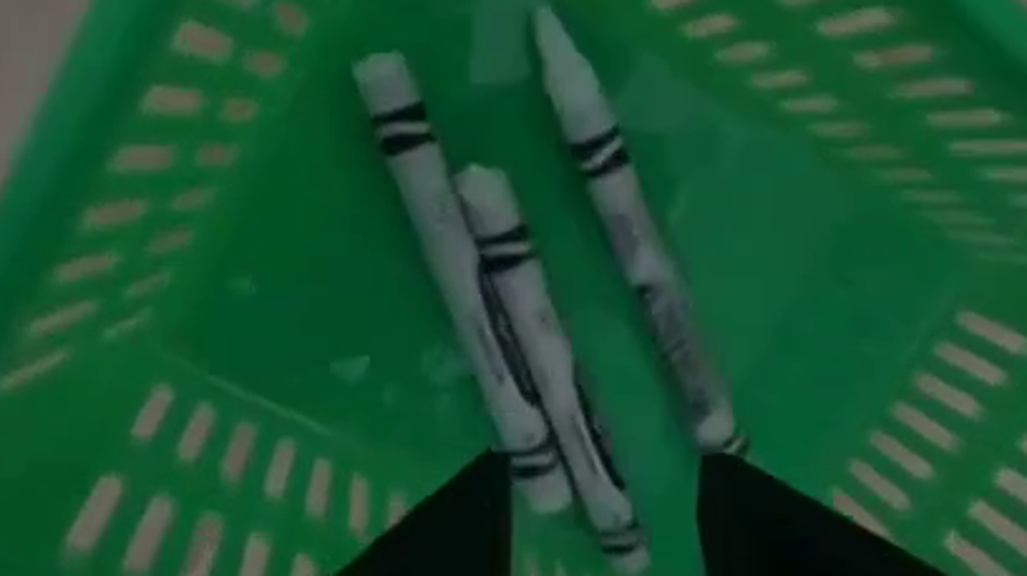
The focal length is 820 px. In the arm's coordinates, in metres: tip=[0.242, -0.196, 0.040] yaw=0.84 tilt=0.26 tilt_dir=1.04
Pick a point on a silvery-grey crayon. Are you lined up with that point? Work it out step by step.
Silvery-grey crayon: at (512, 265)
Going straight down, the gripper lands at: (543, 405)
Error right in the image ≈ -0.006 m
Error up in the image ≈ 0.024 m
Image right, in the arm's axes = (cos(yaw), sin(yaw)) = (cos(0.84), sin(0.84)) = (0.667, 0.745)
Image up, in the arm's axes = (-sin(yaw), cos(yaw)) = (-0.745, 0.667)
Move = error right · image right + error up · image up = -0.006 · (0.667, 0.745) + 0.024 · (-0.745, 0.667) = (-0.022, 0.012) m
Goal = tip + move = (0.242, -0.196) + (-0.022, 0.012) = (0.220, -0.184) m
Length of the move = √((-0.022)² + 0.012²) = 0.025 m
Lined up (within 0.02 m)? 0.025 ≥ 0.02, so no
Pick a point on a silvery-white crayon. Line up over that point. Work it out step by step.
Silvery-white crayon: at (388, 89)
Going straight down, the gripper lands at: (543, 405)
Error right in the image ≈ -0.024 m
Error up in the image ≈ 0.052 m
Image right, in the arm's axes = (cos(yaw), sin(yaw)) = (cos(0.84), sin(0.84)) = (0.667, 0.745)
Image up, in the arm's axes = (-sin(yaw), cos(yaw)) = (-0.745, 0.667)
Move = error right · image right + error up · image up = -0.024 · (0.667, 0.745) + 0.052 · (-0.745, 0.667) = (-0.055, 0.017) m
Goal = tip + move = (0.242, -0.196) + (-0.055, 0.017) = (0.187, -0.179) m
Length of the move = √((-0.055)² + 0.017²) = 0.058 m
Lined up to begin with (within 0.02 m)? 0.058 ≥ 0.02, so no
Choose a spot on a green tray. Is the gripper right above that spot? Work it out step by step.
Green tray: at (1020, 340)
Going straight down, the gripper lands at: (543, 405)
Error right in the image ≈ 0.080 m
Error up in the image ≈ 0.011 m
Image right, in the arm's axes = (cos(yaw), sin(yaw)) = (cos(0.84), sin(0.84)) = (0.667, 0.745)
Image up, in the arm's axes = (-sin(yaw), cos(yaw)) = (-0.745, 0.667)
Move = error right · image right + error up · image up = 0.080 · (0.667, 0.745) + 0.011 · (-0.745, 0.667) = (0.045, 0.067) m
Goal = tip + move = (0.242, -0.196) + (0.045, 0.067) = (0.287, -0.129) m
Length of the move = √(0.045² + 0.067²) = 0.081 m
Lined up (within 0.02 m)? 0.081 ≥ 0.02, so no
